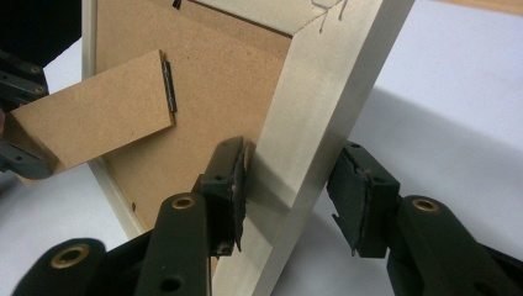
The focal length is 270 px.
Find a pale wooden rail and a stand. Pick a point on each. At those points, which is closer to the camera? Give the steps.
Pale wooden rail: at (308, 141), depth ≈ 8.0 cm
Stand: at (93, 117), depth ≈ 18.4 cm
Depths: 8.0 < 18.4
Answer: pale wooden rail
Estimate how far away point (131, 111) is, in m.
0.18
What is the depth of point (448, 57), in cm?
20.8
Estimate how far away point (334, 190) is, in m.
0.09
